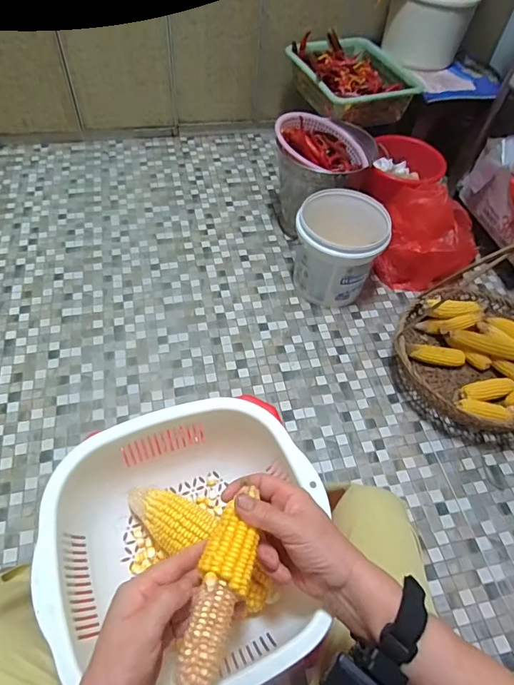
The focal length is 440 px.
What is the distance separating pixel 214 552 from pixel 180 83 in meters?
1.697

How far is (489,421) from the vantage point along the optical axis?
1.059 metres

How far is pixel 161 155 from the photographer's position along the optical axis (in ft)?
5.533

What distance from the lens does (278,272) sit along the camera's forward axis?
1.416m

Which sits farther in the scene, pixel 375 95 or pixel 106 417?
pixel 375 95

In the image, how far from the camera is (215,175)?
1.665 m

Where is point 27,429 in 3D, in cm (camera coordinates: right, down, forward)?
(-55.4, 21.1, 106.0)

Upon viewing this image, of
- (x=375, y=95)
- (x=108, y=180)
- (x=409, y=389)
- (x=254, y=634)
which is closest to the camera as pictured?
(x=254, y=634)

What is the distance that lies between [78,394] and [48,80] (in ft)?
3.675

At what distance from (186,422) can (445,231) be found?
1060mm

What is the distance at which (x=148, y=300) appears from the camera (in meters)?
1.314

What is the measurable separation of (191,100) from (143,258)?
0.718 m

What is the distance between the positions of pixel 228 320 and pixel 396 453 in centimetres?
58.8

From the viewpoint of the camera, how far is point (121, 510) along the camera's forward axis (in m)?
0.510

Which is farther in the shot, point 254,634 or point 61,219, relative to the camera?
point 61,219

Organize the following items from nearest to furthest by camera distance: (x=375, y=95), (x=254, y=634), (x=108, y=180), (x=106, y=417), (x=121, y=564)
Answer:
1. (x=254, y=634)
2. (x=121, y=564)
3. (x=106, y=417)
4. (x=375, y=95)
5. (x=108, y=180)

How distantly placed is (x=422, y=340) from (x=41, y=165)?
1454mm

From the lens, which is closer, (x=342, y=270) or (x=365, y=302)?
(x=342, y=270)

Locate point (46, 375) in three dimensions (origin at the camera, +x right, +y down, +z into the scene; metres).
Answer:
(-0.550, 0.087, 1.148)

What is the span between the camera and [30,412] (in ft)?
3.553

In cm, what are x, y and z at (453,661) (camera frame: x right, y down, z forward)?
(15.2, 24.7, 34.0)

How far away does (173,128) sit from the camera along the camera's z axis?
1.749 meters

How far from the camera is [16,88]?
1.484 metres
